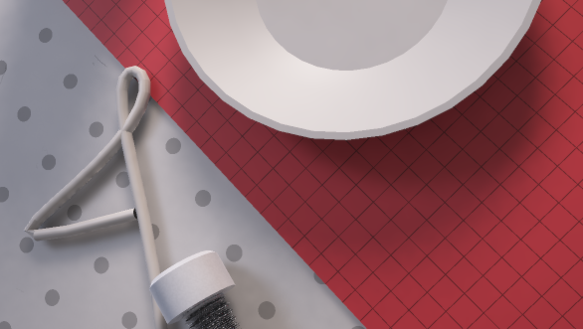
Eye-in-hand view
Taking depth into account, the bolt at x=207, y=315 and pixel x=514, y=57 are 17 cm apart.
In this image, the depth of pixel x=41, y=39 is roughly 26 cm.
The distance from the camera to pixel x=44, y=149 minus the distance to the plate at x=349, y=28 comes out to 3 cm.
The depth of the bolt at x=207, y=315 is 20 cm.
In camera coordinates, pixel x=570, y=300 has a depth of 18 cm.
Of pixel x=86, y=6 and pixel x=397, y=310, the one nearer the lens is pixel x=397, y=310.
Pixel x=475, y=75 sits 18 cm from the camera.
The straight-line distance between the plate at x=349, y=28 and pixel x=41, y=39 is 16 cm.
